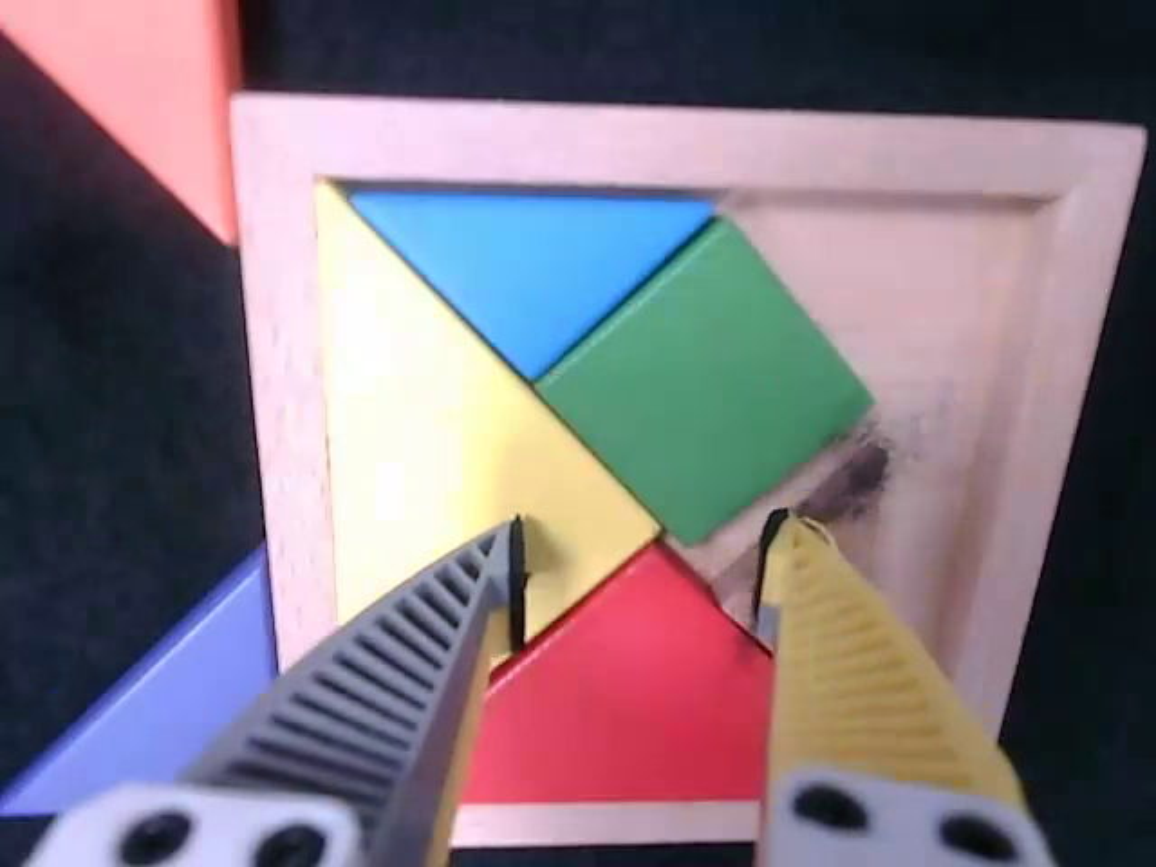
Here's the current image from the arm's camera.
- After rotating the frame by 180°, which direction from the yellow triangle at (447,447), left or right, would you look to find the red triangle at (640,703)?
- Left
- Would a robot be mistaken if it reported that the yellow triangle at (447,447) appears right of the green square in the camera image?
- Yes
